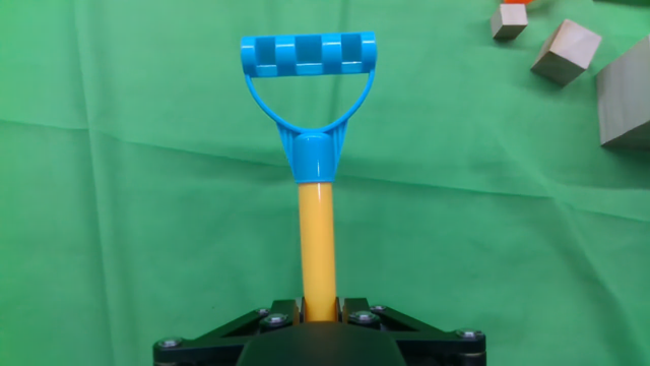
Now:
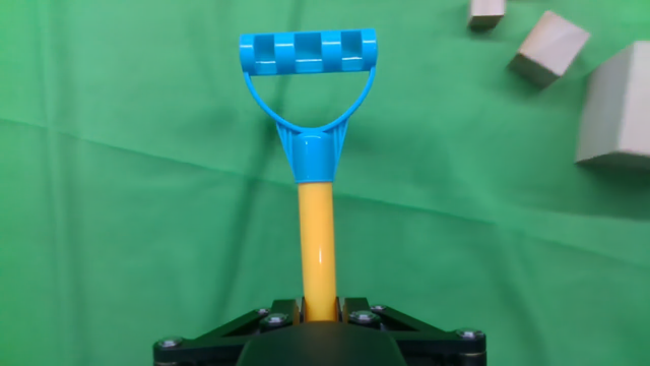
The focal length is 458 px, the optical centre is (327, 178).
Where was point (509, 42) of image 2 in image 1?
[530, 49]
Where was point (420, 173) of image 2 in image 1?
[473, 160]
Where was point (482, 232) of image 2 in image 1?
[536, 209]
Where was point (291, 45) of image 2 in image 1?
moved
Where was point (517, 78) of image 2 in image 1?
[540, 78]
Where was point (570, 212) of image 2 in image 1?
[604, 188]
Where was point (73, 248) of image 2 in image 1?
[113, 256]
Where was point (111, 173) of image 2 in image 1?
[158, 173]
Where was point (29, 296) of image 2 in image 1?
[55, 316]
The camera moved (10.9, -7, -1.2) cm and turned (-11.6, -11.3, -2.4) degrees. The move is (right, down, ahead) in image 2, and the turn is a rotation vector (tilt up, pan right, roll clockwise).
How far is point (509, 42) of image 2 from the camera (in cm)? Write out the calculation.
Same point in image 1: (530, 49)
Lens distortion: small
With the camera's turn undone = (530, 49) rotated by (11.6, 11.3, 2.4) degrees = (685, -71)
Parallax in x = 685 - 509 = 176 px
Pixels from centre = 685 - 327 = 358 px
Depth = (focal length * move right - pixels from centre * move ahead) / parallax = (458 * 10.9 - 358 * (-1.2)) / 176 = (4992.2 - (-429.6)) / 176 = 5421.8 / 176 = 30.8 cm
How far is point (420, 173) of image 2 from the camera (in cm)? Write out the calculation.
Same point in image 1: (473, 160)
Lens distortion: small
With the camera's turn undone = (473, 160) rotated by (11.6, 11.3, 2.4) degrees = (590, 68)
Parallax in x = 590 - 420 = 170 px
Pixels from centre = 590 - 327 = 263 px
Depth = (focal length * move right - pixels from centre * move ahead) / parallax = (458 * 10.9 - 263 * (-1.2)) / 170 = (4992.2 - (-315.6)) / 170 = 5307.8 / 170 = 31.2 cm
